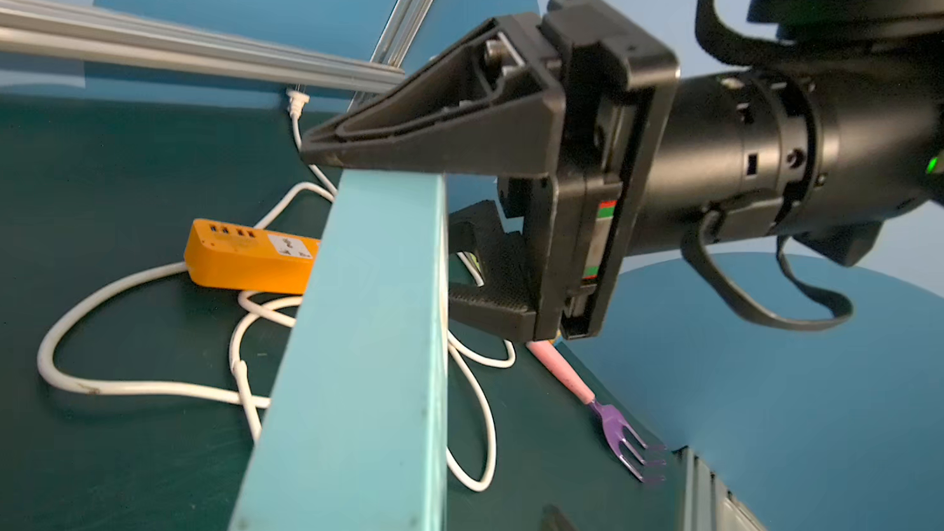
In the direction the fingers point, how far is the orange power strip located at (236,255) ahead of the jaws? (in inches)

8.8

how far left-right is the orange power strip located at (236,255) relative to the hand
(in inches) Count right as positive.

-5.1

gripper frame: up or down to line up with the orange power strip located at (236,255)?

down

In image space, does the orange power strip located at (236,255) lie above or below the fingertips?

above

